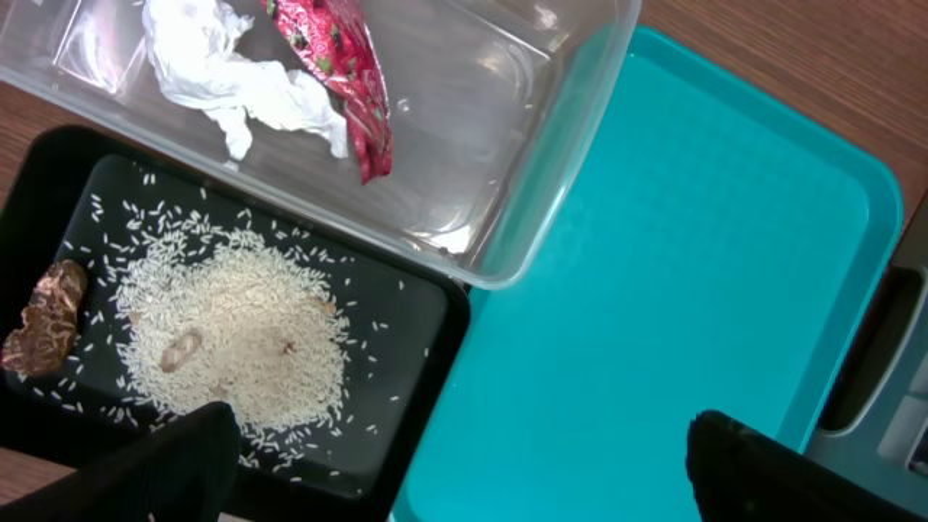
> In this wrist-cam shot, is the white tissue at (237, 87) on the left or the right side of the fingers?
left
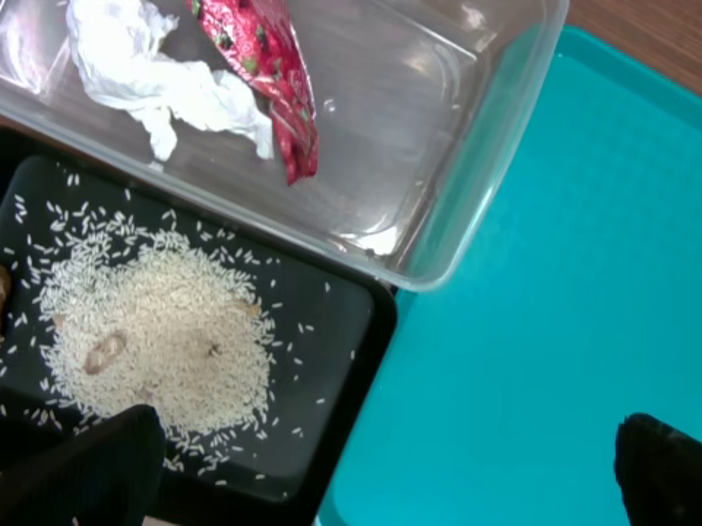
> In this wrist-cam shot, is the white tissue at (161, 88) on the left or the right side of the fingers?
left
